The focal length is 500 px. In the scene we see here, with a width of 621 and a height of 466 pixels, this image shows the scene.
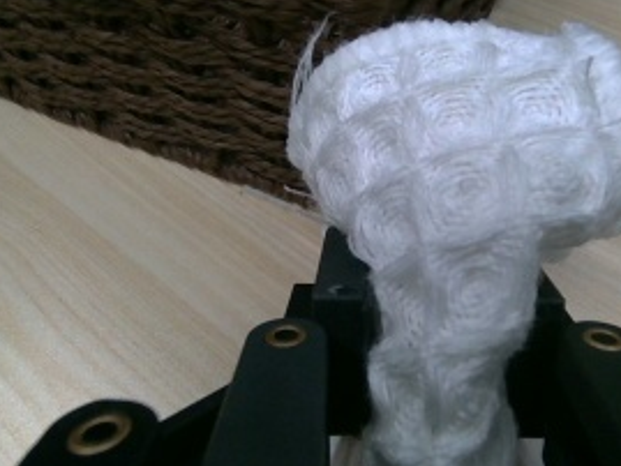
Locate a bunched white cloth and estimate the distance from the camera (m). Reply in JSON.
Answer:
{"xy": [472, 190], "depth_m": 0.064}

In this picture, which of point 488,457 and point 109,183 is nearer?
point 488,457

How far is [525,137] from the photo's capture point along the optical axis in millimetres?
63

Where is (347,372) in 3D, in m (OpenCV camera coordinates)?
(0.006, 0.022, 0.080)

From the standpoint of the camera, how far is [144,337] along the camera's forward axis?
6.10 inches

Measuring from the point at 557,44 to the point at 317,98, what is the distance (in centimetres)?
3.6

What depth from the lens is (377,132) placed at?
7.1 cm

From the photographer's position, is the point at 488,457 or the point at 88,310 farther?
the point at 88,310

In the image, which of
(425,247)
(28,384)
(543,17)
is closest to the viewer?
(425,247)

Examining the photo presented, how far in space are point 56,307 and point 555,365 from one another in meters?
0.145

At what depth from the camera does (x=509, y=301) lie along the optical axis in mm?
65

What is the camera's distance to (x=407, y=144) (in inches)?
2.71

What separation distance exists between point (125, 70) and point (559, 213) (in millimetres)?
137

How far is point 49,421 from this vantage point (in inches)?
5.70

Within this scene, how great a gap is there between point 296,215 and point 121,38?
0.244 ft

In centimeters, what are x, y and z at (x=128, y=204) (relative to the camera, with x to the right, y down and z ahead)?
(-6.2, -1.0, 18.0)

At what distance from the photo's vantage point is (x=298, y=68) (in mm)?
107

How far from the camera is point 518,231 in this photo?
0.207 ft
